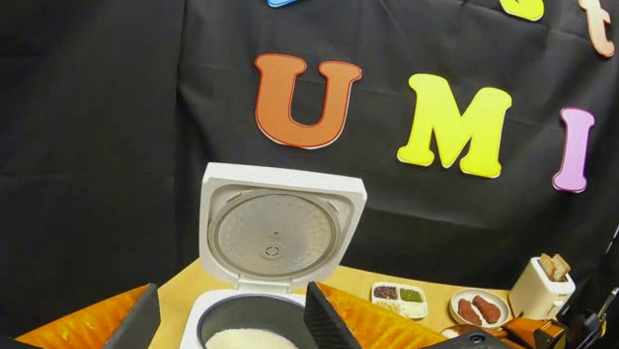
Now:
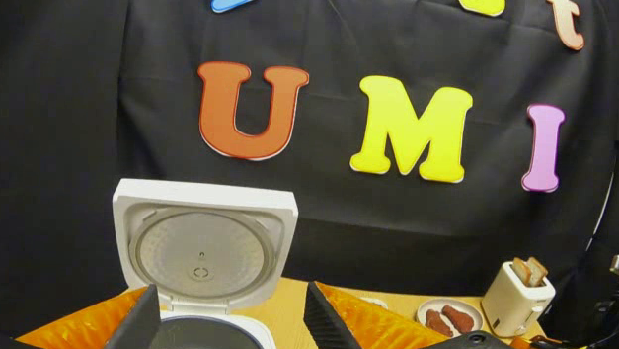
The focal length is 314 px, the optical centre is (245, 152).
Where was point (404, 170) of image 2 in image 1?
[446, 164]
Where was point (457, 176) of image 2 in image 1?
[495, 172]
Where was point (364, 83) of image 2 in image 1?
[412, 80]
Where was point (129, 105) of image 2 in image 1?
[187, 93]
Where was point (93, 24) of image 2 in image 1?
[151, 15]
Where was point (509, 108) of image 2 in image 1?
[545, 110]
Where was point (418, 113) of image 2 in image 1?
[461, 110]
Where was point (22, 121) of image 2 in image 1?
[82, 107]
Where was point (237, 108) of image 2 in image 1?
[292, 99]
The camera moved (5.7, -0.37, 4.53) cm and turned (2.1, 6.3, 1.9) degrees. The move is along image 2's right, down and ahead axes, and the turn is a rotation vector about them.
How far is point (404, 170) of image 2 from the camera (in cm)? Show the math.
Same point in image 1: (446, 164)
Lens distortion: too large to triangulate
Depth ≈ 76.8 cm
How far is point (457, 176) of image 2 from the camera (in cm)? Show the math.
Same point in image 1: (495, 172)
Lens distortion: too large to triangulate
Depth ≈ 72.9 cm
